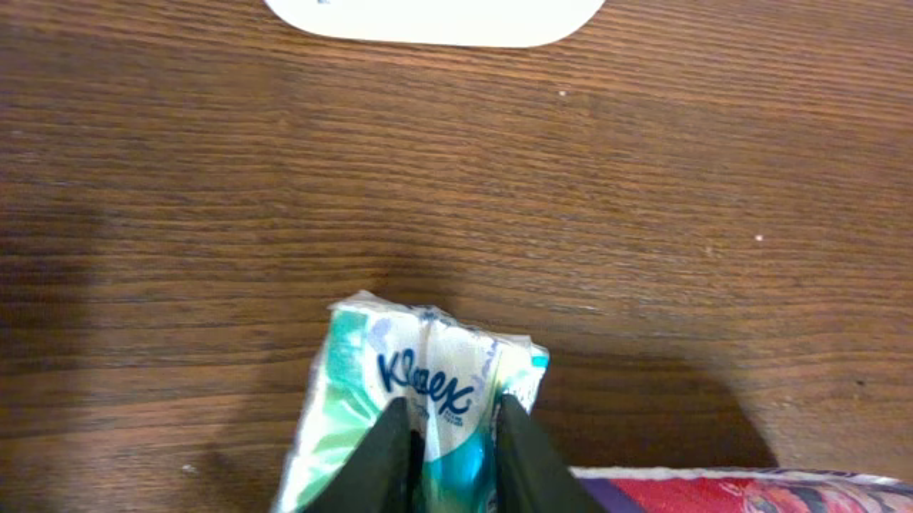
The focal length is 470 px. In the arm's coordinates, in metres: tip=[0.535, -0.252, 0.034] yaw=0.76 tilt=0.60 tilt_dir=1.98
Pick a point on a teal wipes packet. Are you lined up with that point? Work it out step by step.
Teal wipes packet: at (401, 351)
Spot straight below the gripper: (454, 421)
Gap right in the image ≈ -0.012 m
Gap up in the image ≈ 0.015 m
Image right, in the arm's axes = (cos(yaw), sin(yaw)) = (cos(0.76), sin(0.76)) = (0.725, 0.689)
Image up, in the arm's axes = (-sin(yaw), cos(yaw)) = (-0.689, 0.725)
Move = gap right × image right + gap up × image up = -0.012 × (0.725, 0.689) + 0.015 × (-0.689, 0.725) = (-0.019, 0.003) m
New position = tip + move = (0.535, -0.252) + (-0.019, 0.003) = (0.516, -0.249) m
Length of the move = √((-0.019)² + 0.003²) = 0.019 m
Lined up (within 0.02 m)? 0.019 < 0.02, so yes
